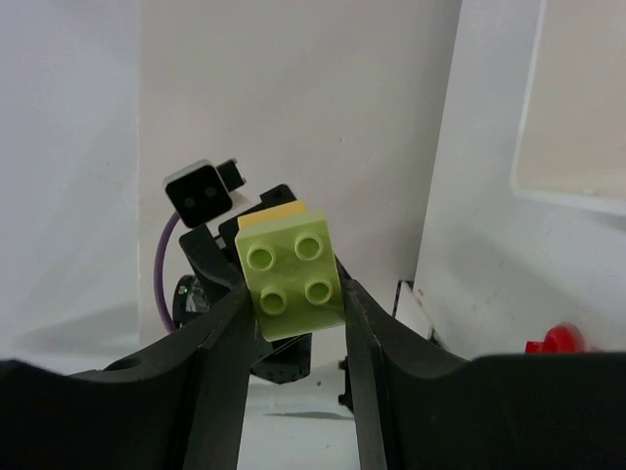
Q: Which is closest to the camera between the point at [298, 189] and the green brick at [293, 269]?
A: Should be the green brick at [293, 269].
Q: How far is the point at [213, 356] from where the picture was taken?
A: About 8.3 cm from the camera.
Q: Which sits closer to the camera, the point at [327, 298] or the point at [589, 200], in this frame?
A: Should be the point at [327, 298].
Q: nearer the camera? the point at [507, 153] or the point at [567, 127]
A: The point at [567, 127] is nearer the lens.
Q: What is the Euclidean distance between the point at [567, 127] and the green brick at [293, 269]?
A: Around 22.5 cm.
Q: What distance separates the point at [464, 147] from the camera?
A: The camera is 57.7 cm from the point at [464, 147].
